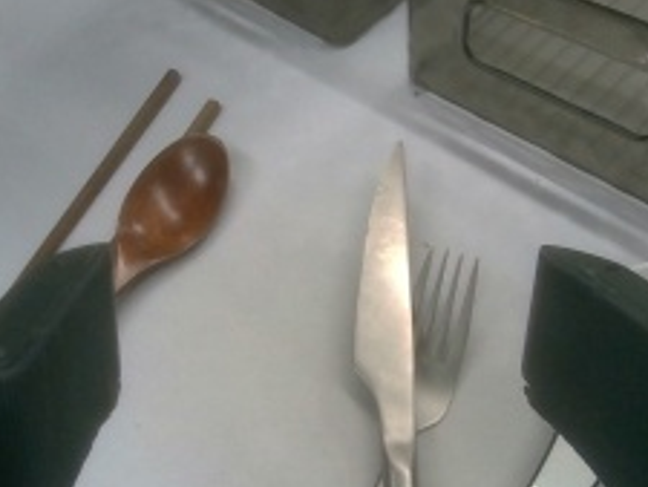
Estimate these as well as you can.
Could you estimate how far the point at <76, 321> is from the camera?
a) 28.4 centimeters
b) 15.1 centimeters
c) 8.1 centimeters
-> c
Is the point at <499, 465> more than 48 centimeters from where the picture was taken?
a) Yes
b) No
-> b
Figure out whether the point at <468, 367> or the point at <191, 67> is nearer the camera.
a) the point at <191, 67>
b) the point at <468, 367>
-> b
